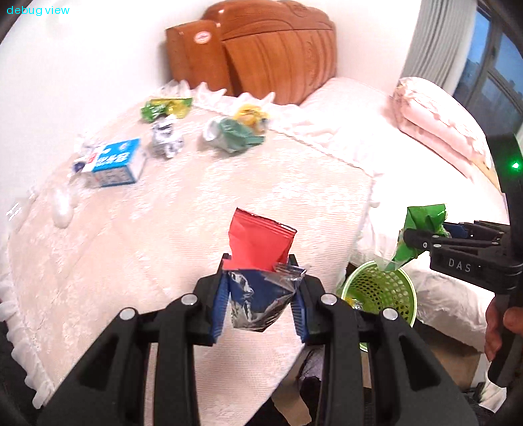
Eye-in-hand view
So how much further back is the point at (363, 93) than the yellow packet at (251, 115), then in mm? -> 908
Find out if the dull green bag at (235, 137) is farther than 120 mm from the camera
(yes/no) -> yes
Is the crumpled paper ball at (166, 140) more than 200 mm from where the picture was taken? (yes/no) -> yes
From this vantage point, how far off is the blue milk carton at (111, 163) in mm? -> 247
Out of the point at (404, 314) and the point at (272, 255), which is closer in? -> point at (272, 255)
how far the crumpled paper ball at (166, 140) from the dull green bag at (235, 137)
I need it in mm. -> 114
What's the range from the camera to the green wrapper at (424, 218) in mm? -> 173
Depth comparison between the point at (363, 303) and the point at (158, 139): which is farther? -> point at (363, 303)
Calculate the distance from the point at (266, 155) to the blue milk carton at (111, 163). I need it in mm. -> 245
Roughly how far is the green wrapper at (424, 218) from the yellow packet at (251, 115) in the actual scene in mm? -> 301
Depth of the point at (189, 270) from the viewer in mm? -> 210
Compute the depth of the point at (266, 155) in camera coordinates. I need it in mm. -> 310
